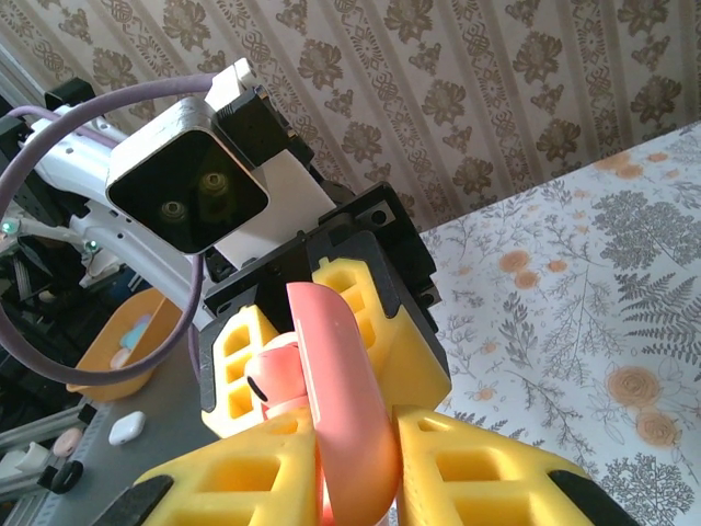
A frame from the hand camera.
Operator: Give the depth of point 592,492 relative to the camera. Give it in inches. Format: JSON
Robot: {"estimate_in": 2.3}
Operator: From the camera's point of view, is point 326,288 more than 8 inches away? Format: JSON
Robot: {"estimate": false}
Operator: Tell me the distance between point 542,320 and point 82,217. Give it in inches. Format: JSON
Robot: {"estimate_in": 19.4}
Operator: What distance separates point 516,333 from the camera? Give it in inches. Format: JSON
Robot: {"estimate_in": 18.7}
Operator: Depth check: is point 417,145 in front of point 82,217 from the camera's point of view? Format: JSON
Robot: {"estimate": false}
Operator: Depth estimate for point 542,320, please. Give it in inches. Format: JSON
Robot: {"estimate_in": 18.5}
